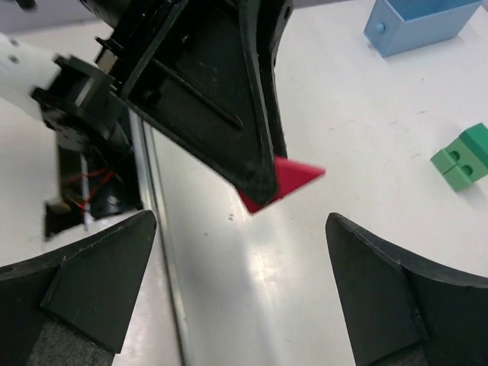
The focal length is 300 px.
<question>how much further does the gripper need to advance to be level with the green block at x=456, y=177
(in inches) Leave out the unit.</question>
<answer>7.7</answer>
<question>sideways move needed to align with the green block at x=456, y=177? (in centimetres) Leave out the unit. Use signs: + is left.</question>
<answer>-29.6</answer>
